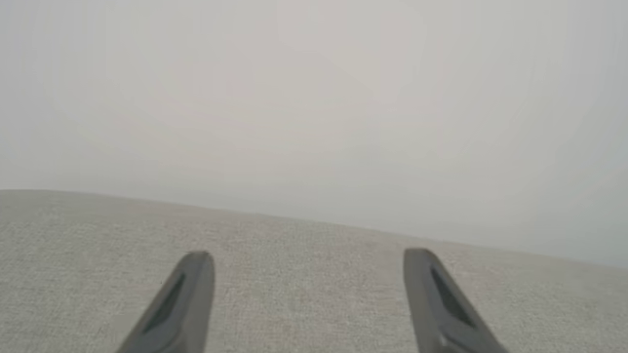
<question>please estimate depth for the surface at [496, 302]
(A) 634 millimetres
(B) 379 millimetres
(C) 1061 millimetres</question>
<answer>B</answer>
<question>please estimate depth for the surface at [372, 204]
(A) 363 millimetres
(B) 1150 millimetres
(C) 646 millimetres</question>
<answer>C</answer>
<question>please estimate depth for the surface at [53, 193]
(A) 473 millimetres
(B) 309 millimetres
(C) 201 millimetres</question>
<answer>A</answer>
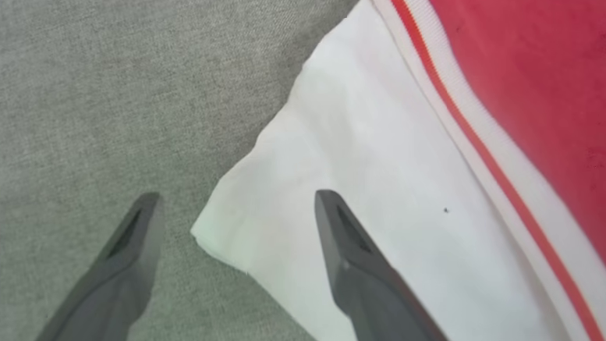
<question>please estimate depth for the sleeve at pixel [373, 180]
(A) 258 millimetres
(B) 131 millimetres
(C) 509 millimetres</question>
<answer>B</answer>
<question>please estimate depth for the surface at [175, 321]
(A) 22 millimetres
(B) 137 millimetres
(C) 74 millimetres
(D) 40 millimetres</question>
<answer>B</answer>
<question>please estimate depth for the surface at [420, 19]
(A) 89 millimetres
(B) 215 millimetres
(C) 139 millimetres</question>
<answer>C</answer>
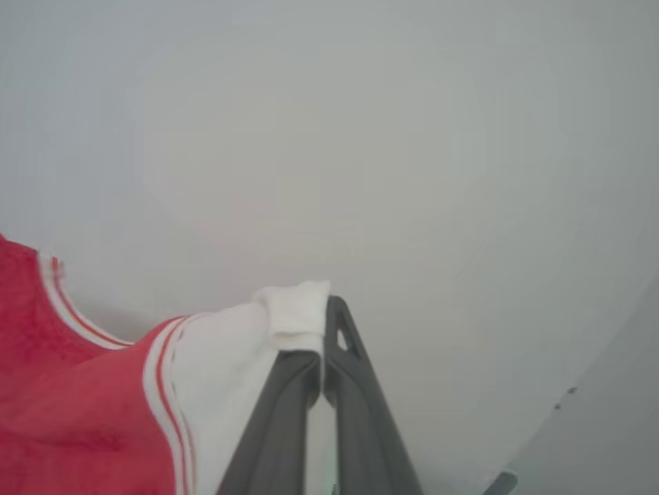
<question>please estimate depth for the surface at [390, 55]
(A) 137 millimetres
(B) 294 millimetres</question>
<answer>B</answer>
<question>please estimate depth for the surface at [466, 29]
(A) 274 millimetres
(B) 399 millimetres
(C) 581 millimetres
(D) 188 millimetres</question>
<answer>A</answer>
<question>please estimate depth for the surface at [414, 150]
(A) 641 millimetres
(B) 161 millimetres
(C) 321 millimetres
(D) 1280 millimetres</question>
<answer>C</answer>
